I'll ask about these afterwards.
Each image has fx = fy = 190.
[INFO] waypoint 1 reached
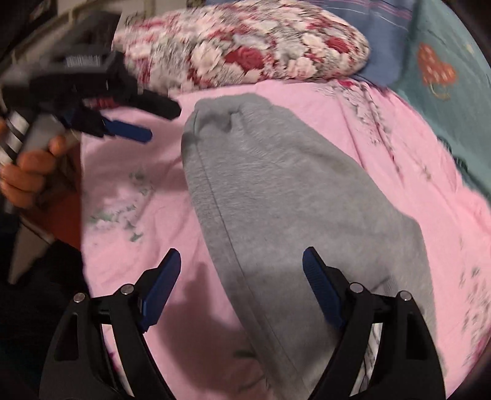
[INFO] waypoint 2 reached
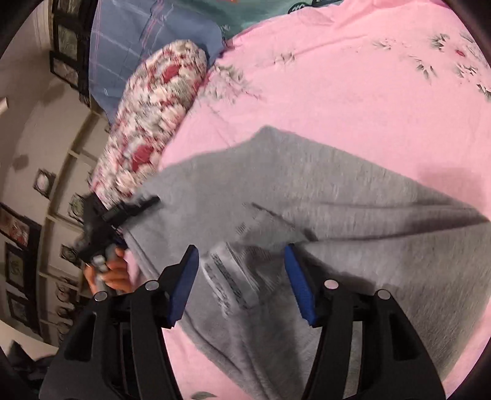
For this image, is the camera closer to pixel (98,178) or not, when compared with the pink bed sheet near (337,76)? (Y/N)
N

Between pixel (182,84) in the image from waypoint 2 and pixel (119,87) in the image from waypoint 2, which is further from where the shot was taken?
pixel (119,87) in the image from waypoint 2

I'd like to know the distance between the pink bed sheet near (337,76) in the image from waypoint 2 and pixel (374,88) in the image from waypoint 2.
about 0.057 meters

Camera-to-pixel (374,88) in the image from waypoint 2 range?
about 0.150 meters

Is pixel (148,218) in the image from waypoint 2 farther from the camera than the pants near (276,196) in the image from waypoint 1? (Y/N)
Y

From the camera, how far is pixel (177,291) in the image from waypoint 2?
about 0.076 meters

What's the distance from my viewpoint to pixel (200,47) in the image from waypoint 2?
about 0.480 meters

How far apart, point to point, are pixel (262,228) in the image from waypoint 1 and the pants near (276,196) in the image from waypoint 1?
about 0.035 meters

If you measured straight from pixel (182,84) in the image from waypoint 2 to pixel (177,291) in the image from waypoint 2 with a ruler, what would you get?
about 0.571 meters

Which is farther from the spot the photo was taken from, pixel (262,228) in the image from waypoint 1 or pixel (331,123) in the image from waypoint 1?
pixel (331,123) in the image from waypoint 1

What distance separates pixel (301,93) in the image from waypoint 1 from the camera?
about 0.343 meters

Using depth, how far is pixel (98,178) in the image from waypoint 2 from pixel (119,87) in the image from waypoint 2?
about 0.773 meters

